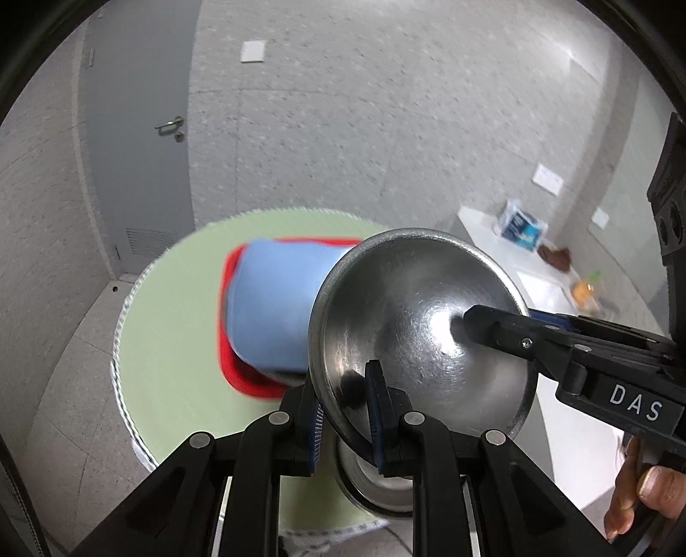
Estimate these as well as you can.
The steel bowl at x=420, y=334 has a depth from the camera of 16.1cm.
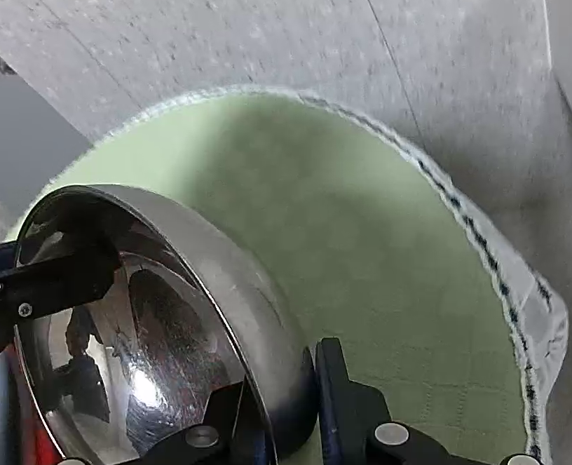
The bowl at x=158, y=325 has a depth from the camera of 15.2cm.
